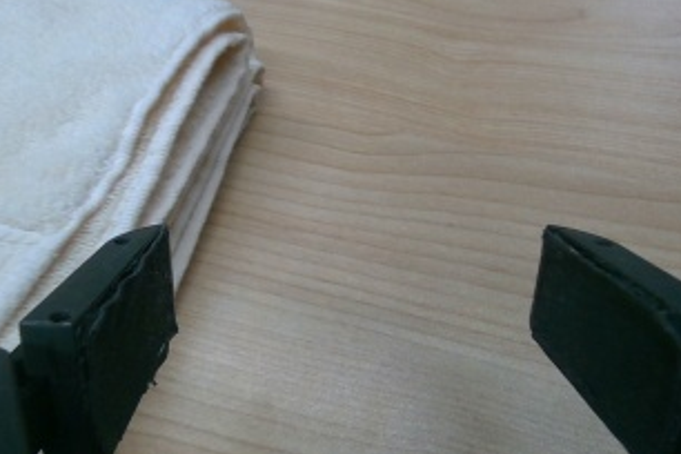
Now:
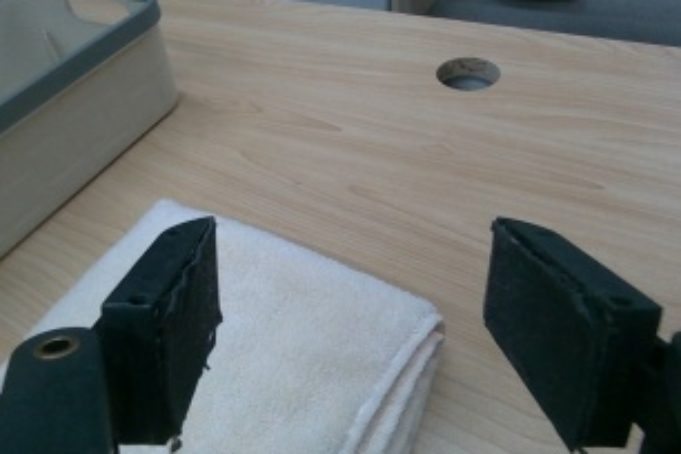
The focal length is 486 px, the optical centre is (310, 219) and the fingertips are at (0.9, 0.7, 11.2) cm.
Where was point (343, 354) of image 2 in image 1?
[118, 60]
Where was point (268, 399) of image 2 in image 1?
[25, 119]
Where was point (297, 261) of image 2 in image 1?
out of view
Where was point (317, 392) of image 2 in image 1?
[88, 103]
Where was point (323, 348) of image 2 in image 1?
[95, 56]
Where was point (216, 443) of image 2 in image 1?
out of view
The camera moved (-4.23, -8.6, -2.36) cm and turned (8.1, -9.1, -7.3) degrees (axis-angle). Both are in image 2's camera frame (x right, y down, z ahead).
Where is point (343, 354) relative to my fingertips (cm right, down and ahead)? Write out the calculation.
Same point in image 1: (118, 60)
Lens distortion: small
Corrected for the turn = (118, 60) rotated by (-8.1, 9.1, 7.3) degrees = (223, 122)
Shift in y = 122 - 354 = -232 px
Pixels from centre = 122 - 219 = -97 px
Depth = (focal length * move down - pixels from centre * move ahead) / shift = (486 * (-8.6) - (-97) * (-2.36)) / (-232) = (-4179.6 - 228.92) / (-232) = -4408.52 / (-232) = 19.0 cm
Right of the camera = (x - centre x) * depth / focal length = (343 - 310) * 19.0 / 486 = 1.3 cm
Down from the camera = (y - centre y) * depth / focal length = (354 - 219) * 19.0 / 486 = 5.3 cm
From the fingertips = (right, down, depth) - fingertips = (1.3, 5.3, 19.0) - (0.9, 0.7, 11.2) = (0.4, 4.6, 7.8) cm
If I closed now, would that point be between the fingertips? no
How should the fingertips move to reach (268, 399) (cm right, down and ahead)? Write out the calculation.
Same point in image 1: (25, 119)
Lens distortion: small
Corrected for the turn = (25, 119) rotated by (-8.1, 9.1, 7.3) degrees = (134, 166)
Shift in y = 166 - 399 = -233 px
Pixels from centre = 166 - 219 = -53 px
Depth = (focal length * move down - pixels from centre * move ahead) / shift = (486 * (-8.6) - (-53) * (-2.36)) / (-233) = (-4179.6 - 125.08) / (-233) = -4304.68 / (-233) = 18.5 cm
Right of the camera = (x - centre x) * depth / focal length = (268 - 310) * 18.5 / 486 = -1.6 cm
Down from the camera = (y - centre y) * depth / focal length = (399 - 219) * 18.5 / 486 = 6.9 cm
From the fingertips = (right, down, depth) - fingertips = (-1.6, 6.9, 18.5) - (0.9, 0.7, 11.2) = (-2.5, 6.2, 7.3) cm
If I closed now, would that point be between the fingertips? no
